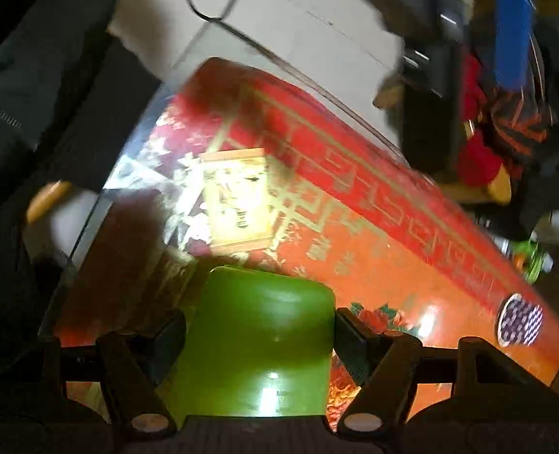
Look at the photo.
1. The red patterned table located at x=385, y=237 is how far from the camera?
roughly 204 mm
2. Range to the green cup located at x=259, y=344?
roughly 116 mm
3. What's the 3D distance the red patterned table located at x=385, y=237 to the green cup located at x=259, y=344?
roughly 116 mm
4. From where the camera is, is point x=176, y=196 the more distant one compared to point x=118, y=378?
yes
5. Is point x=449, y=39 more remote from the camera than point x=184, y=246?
no
